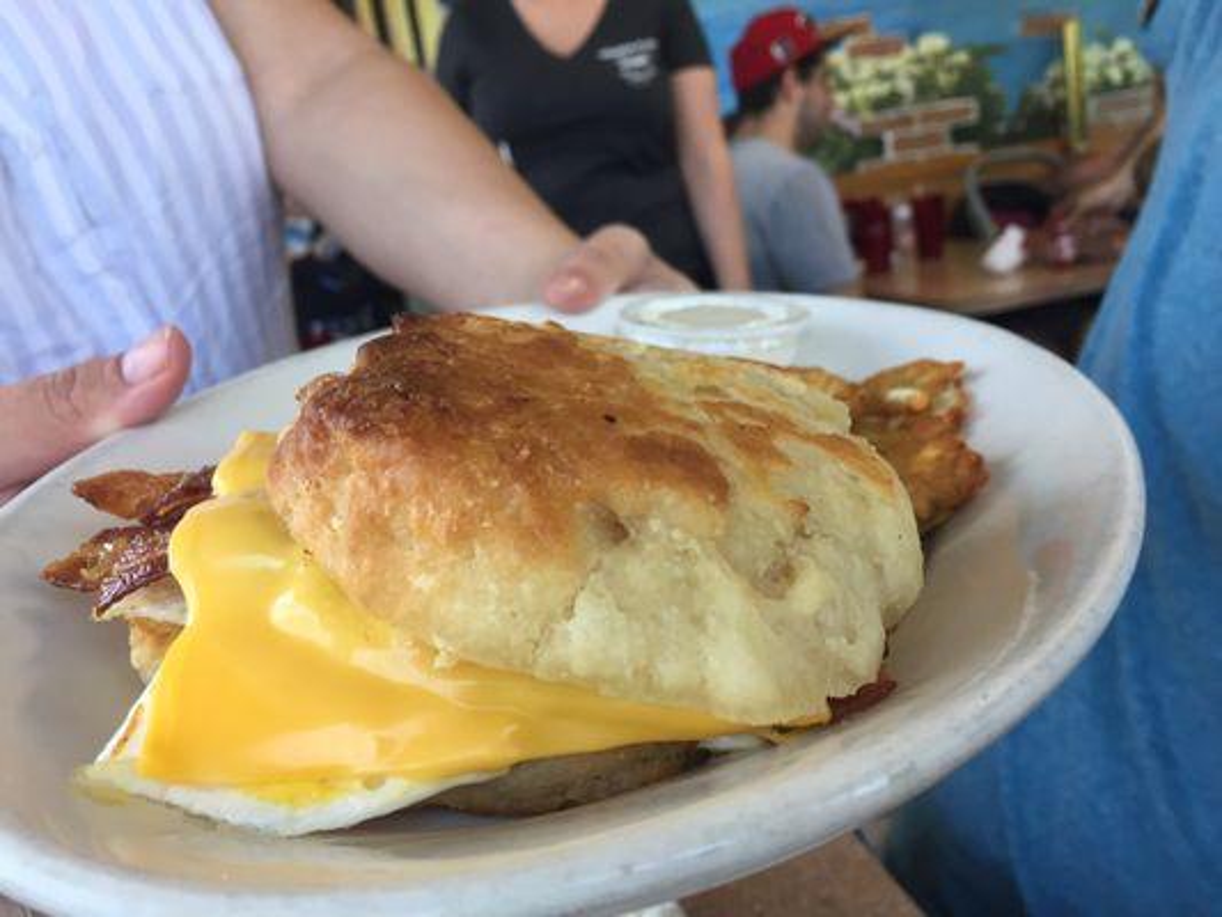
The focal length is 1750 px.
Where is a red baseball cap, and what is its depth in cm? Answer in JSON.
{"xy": [773, 46], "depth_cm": 424.9}
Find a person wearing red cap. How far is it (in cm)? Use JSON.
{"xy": [778, 159], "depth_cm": 398.8}
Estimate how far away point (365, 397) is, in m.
1.392
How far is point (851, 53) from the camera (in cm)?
458.9
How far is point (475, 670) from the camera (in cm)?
135.5
